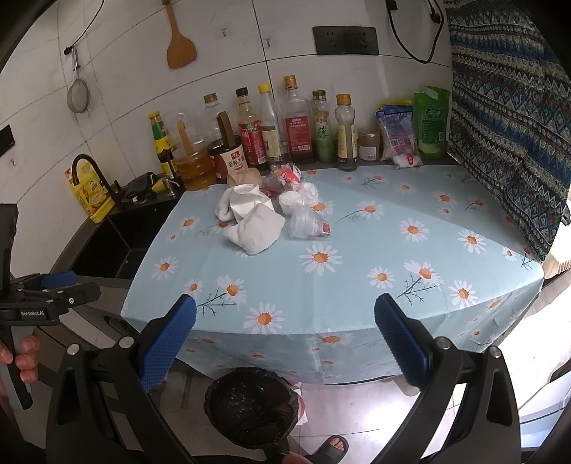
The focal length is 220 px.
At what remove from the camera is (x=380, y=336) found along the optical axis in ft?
0.890

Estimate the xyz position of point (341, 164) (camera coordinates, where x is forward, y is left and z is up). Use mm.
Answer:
(527, -150, 186)

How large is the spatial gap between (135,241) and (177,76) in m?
0.635

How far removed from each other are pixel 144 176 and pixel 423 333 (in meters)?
0.853

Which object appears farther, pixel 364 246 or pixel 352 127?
pixel 352 127

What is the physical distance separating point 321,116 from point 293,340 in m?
0.512

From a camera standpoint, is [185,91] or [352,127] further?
[185,91]

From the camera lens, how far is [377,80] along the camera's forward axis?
45.0 cm

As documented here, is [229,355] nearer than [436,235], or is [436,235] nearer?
[436,235]

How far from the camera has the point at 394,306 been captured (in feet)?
0.302

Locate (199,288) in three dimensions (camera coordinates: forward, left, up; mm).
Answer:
(344, 141, -87)

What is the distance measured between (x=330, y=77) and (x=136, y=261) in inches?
35.54

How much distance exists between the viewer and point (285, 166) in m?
0.407

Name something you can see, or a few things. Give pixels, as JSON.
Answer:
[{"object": "sandal", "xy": [334, 448]}]

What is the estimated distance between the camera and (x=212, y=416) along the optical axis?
42.1cm

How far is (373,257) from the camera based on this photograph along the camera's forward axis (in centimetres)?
32.7

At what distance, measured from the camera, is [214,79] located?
18.73 inches

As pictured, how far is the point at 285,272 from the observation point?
0.340 m
